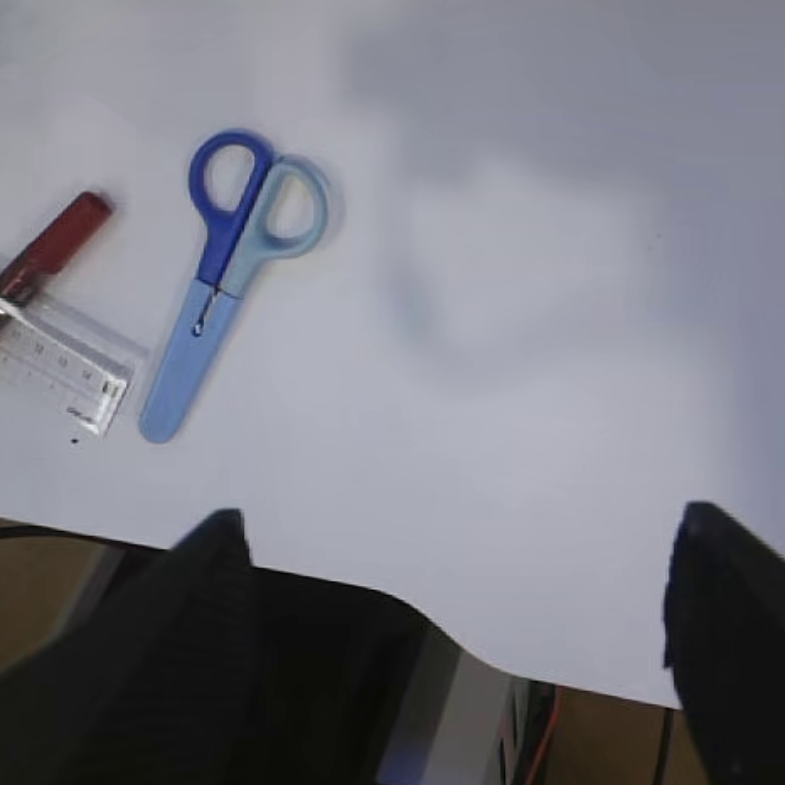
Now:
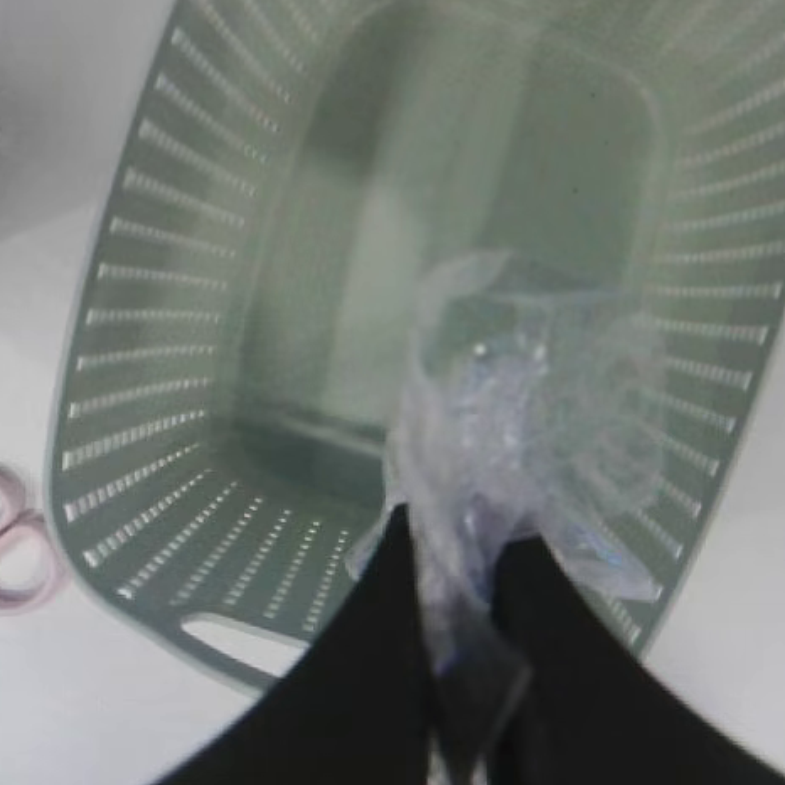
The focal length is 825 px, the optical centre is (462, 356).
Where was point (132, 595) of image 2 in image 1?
out of view
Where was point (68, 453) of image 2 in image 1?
out of view
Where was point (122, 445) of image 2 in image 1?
out of view
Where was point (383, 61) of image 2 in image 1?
out of view
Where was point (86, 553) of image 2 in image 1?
out of view
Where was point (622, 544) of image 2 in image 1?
out of view
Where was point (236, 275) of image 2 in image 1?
out of view
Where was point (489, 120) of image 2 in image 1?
out of view
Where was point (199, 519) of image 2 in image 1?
out of view
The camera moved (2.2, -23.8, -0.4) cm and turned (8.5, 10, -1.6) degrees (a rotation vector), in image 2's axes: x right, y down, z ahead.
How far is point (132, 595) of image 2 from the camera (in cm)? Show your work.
Match in image 1: out of view, so can't triangulate
Depth ≈ 19.8 cm
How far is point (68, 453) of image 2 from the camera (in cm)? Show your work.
Match in image 1: out of view, so can't triangulate
Depth ≈ 19.1 cm
